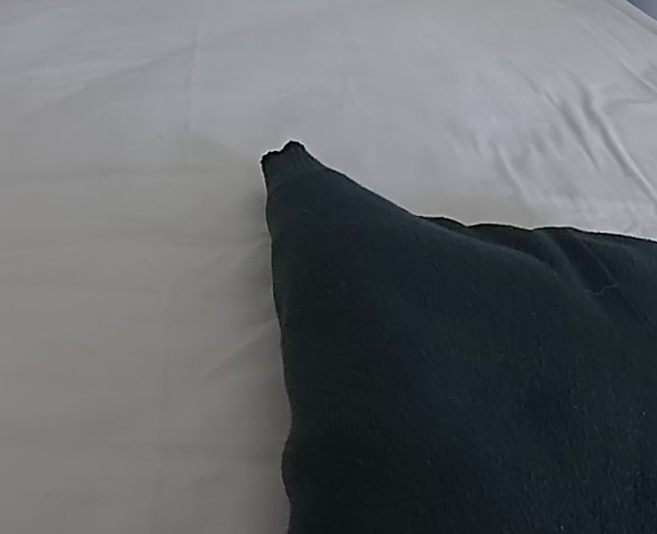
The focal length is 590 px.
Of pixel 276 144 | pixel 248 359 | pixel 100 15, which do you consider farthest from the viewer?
pixel 100 15

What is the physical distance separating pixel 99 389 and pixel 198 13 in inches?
23.33

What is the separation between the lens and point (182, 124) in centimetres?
45.3

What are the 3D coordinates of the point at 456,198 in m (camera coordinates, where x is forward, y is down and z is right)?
(0.404, -0.049, 0.090)

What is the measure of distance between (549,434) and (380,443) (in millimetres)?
77

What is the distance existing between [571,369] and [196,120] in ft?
1.110

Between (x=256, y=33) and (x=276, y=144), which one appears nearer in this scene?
(x=276, y=144)

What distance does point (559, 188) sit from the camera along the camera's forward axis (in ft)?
1.430

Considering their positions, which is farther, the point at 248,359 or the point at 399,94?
the point at 399,94

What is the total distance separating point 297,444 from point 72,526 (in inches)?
3.87

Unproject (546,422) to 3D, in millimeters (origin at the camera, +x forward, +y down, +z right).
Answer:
(240, 65, 98)

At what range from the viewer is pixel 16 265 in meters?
0.318

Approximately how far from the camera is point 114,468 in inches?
8.89

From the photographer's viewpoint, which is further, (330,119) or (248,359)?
(330,119)

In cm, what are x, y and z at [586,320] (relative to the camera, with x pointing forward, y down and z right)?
(29.3, 2.4, 13.9)

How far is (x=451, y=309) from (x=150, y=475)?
15.6 centimetres

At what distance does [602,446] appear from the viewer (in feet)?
0.757

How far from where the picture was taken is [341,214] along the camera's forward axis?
1.051ft

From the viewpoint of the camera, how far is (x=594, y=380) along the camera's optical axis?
0.263 meters

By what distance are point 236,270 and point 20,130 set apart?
0.277 meters

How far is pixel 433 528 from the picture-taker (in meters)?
0.196

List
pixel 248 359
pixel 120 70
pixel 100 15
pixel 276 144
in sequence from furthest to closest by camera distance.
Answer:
pixel 100 15 → pixel 120 70 → pixel 276 144 → pixel 248 359

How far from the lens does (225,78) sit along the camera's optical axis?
527 mm
